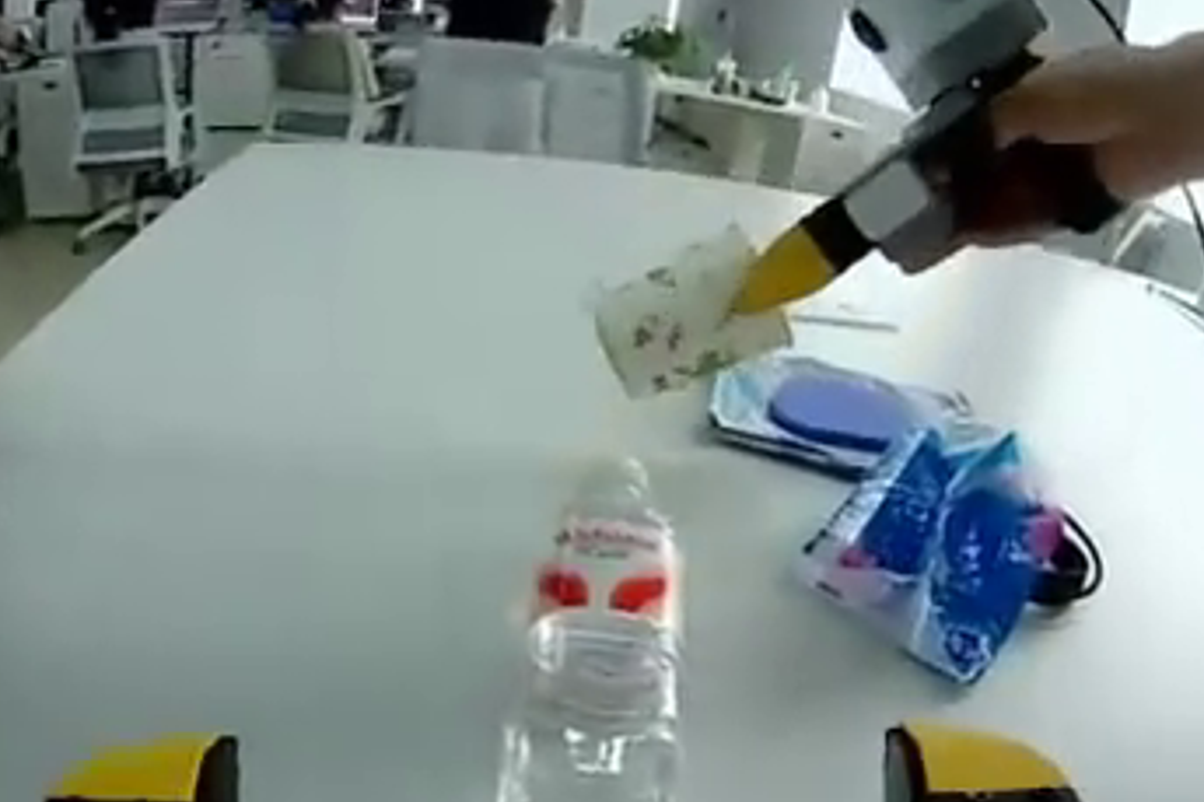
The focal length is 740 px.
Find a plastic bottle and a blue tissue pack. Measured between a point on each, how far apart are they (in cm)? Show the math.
Plastic bottle: at (589, 740), depth ≈ 19.9 cm
Blue tissue pack: at (932, 555), depth ≈ 28.8 cm
Gap in the image plane ≈ 15.7 cm
Depth gap = 28.8 − 19.9 = 8.9 cm
Straight-line distance = √(gap in the image plane² + depth gap²) = √(15.7² + 8.9²) = 18.0 cm
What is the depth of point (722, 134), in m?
3.865
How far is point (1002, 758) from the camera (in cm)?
8.6
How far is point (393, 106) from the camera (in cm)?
279.6
